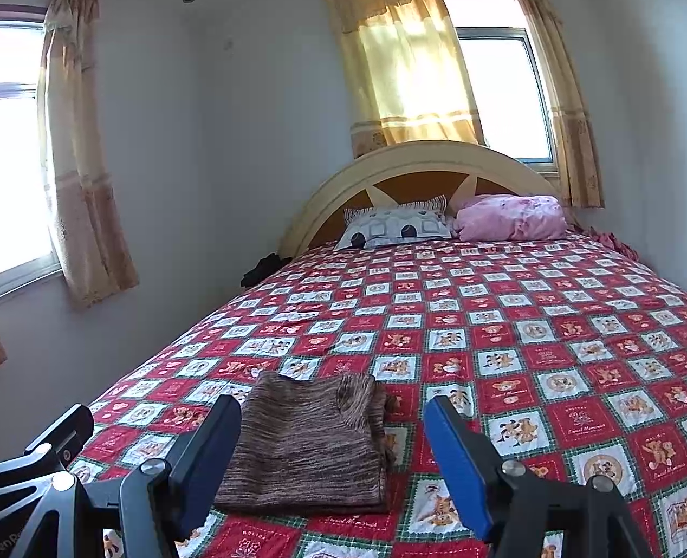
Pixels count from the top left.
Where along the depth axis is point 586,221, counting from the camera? Its depth is about 163.5cm.
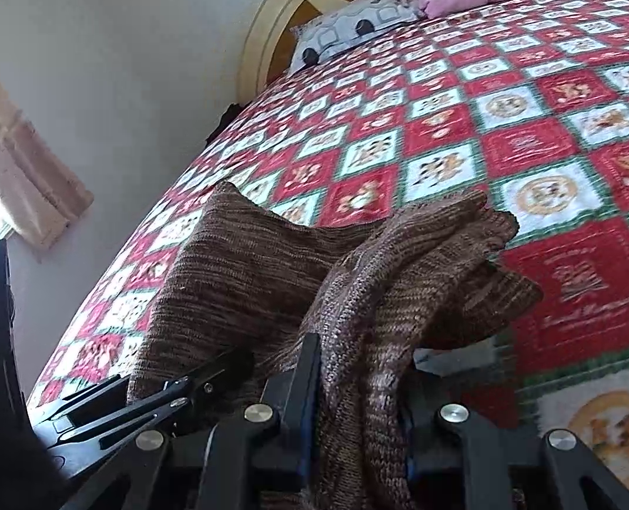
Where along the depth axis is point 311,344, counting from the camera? Its depth is about 10.3cm.
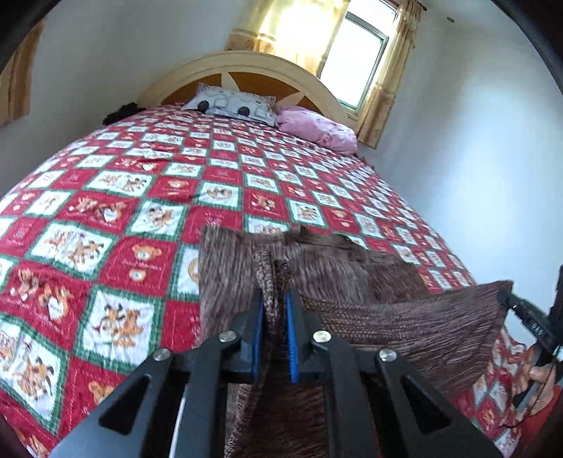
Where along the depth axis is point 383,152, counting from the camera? Its depth is about 187.4cm.
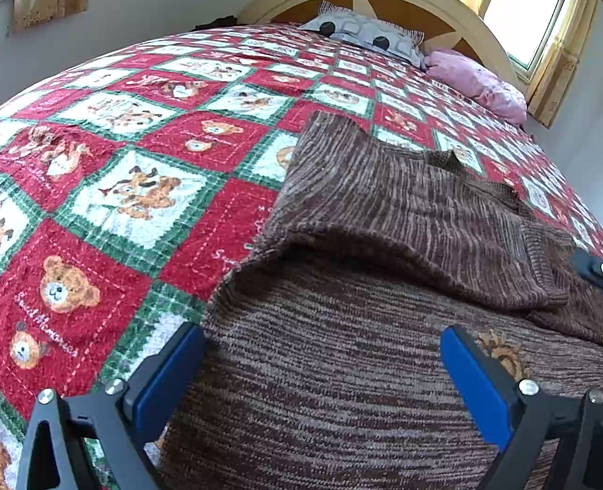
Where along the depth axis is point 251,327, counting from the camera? Its depth is about 11.7cm.
